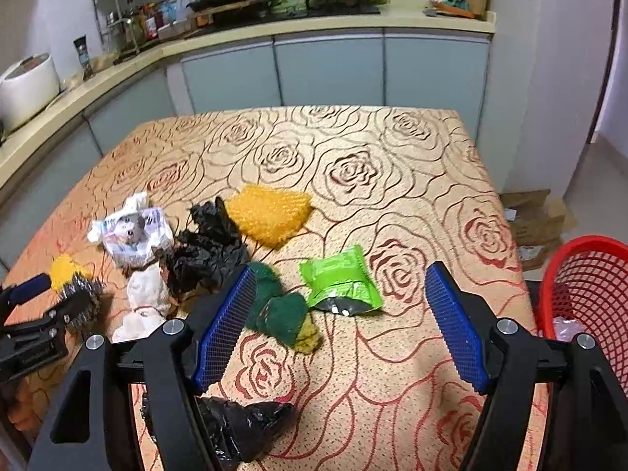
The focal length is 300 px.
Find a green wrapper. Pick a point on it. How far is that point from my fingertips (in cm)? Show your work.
Where the fingertips would meet: pixel (343, 276), depth: about 12.9 cm
Green wrapper: pixel (340, 280), depth: about 20.4 cm
Forward = object depth - fingertip depth = 20.4 - 12.9 = 7.5 cm
Right of the fingertips: about -0.1 cm
Down from the fingertips: about 2.4 cm
Straight-line distance = sqrt(forward^2 + right^2 + down^2) = sqrt(7.5^2 + (-0.1)^2 + 2.4^2) = 7.9 cm
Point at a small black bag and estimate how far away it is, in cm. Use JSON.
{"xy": [237, 430], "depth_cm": 11.5}
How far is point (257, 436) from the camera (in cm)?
12.0
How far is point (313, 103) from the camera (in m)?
1.01
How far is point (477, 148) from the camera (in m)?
1.09
